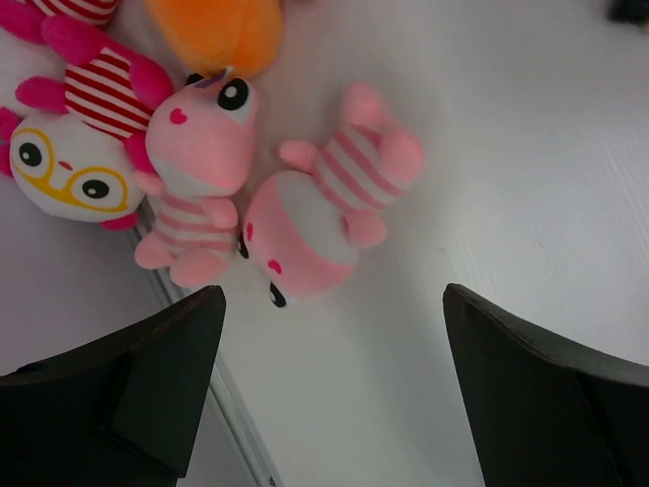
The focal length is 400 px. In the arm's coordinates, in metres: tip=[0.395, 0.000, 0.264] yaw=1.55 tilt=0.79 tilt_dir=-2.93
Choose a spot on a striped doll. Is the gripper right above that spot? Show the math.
Striped doll: at (71, 162)
Where the gripper would land: (391, 237)
Error right in the image: about -0.281 m
Error up in the image: about 0.070 m
Image right, in the arm's axes = (cos(yaw), sin(yaw)) = (cos(1.55), sin(1.55)) = (0.021, 1.000)
Image up, in the arm's axes = (-sin(yaw), cos(yaw)) = (-1.000, 0.021)
Move = error right * image right + error up * image up = -0.281 * (0.021, 1.000) + 0.070 * (-1.000, 0.021) = (-0.076, -0.280) m
Target = tip + move = (0.395, 0.000) + (-0.076, -0.280) = (0.319, -0.280) m
Distance to move = sqrt((-0.076)^2 + (-0.280)^2) = 0.290 m
Lined up (within 0.02 m)? 0.290 >= 0.02, so no
